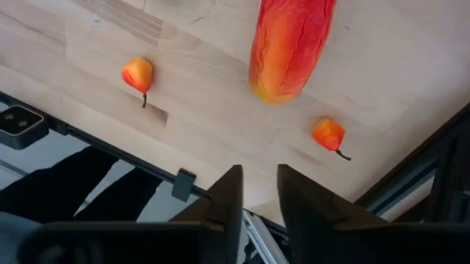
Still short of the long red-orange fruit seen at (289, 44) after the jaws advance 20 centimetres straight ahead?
No

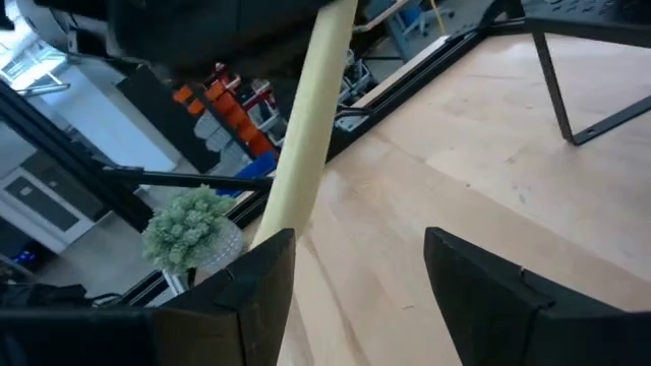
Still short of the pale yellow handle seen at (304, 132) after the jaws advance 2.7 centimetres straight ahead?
No

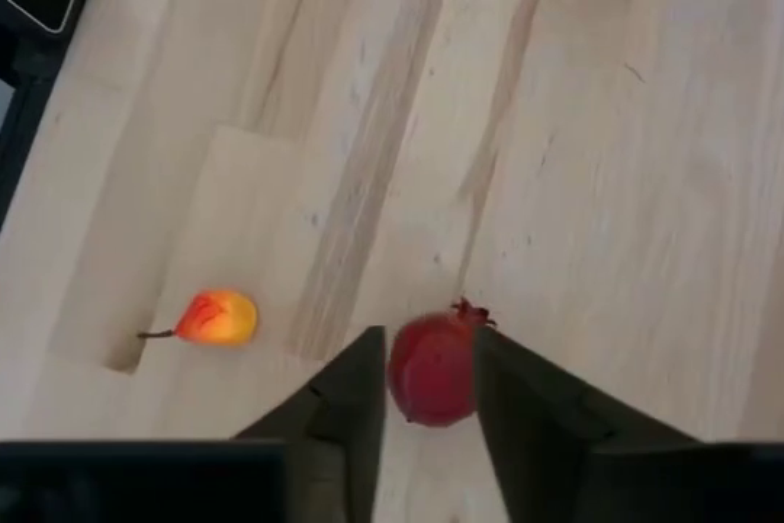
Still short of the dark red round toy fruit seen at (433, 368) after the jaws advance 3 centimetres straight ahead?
Yes

